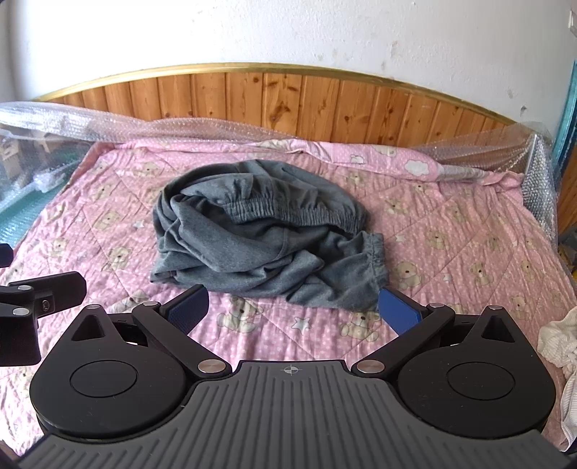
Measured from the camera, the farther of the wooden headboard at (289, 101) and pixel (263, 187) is the wooden headboard at (289, 101).
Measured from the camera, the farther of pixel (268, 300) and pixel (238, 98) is pixel (238, 98).
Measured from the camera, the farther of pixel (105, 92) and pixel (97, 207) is pixel (105, 92).
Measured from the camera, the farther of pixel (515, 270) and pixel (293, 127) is pixel (293, 127).
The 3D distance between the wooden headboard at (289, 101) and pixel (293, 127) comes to 7.0 cm.
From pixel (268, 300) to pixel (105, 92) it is 70.3 cm.
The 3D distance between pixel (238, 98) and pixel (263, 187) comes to 33.4 cm.
